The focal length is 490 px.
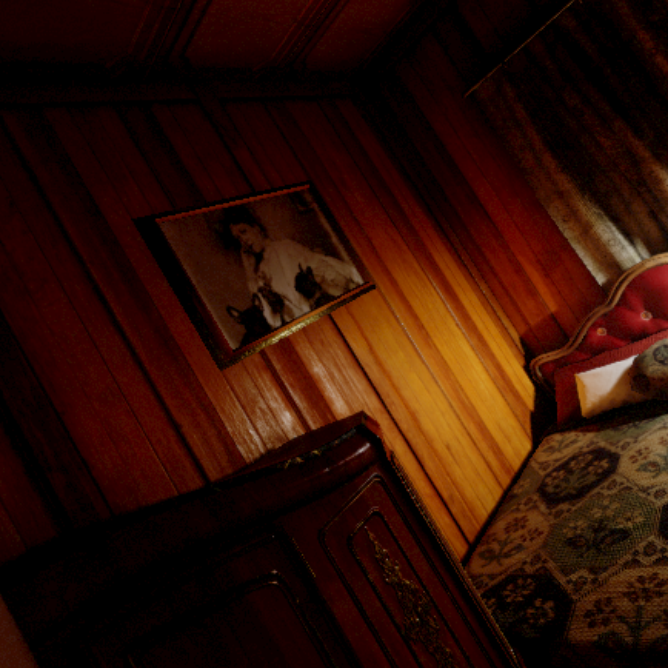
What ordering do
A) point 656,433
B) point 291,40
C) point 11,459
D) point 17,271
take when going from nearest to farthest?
point 11,459
point 17,271
point 656,433
point 291,40

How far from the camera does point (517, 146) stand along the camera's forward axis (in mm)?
2798

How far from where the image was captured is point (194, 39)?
2003 mm

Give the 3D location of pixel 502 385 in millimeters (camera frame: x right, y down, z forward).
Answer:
(929, 289, 2916)

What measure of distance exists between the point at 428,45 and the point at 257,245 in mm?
1821

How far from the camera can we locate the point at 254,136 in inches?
93.4

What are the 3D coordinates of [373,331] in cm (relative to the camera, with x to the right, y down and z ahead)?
(17, -1, 237)

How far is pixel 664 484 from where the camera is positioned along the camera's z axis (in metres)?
1.85

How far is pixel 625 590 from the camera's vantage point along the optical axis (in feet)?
4.90

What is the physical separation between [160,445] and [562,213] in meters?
2.40

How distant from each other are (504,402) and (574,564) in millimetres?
1221

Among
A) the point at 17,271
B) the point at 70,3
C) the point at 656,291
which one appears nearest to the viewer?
the point at 17,271

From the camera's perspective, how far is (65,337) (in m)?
1.41

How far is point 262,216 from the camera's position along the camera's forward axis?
7.10 feet

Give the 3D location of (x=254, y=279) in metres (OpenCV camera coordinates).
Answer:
(-0.34, -0.23, 1.99)

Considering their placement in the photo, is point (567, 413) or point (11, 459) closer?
point (11, 459)

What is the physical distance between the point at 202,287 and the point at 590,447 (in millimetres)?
1886

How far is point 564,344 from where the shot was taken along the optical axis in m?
3.15

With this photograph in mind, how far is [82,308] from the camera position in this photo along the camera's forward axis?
1.48 m

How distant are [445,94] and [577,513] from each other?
236 cm

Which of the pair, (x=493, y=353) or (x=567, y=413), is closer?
(x=567, y=413)

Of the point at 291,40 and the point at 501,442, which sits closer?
the point at 291,40

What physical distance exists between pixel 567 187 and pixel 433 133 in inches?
34.2
